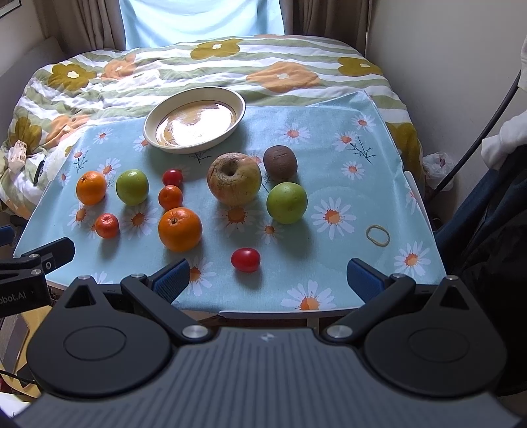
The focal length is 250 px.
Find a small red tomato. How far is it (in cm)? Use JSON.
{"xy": [244, 259], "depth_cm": 28.2}
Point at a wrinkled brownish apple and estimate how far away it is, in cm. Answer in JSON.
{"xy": [233, 175], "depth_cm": 31.0}
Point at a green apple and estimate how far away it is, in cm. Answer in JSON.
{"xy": [288, 198], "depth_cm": 30.0}
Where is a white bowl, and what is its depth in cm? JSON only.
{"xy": [224, 95], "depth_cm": 47.4}
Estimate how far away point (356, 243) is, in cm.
31.1
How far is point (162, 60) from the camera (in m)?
1.02
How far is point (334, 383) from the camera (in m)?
0.04
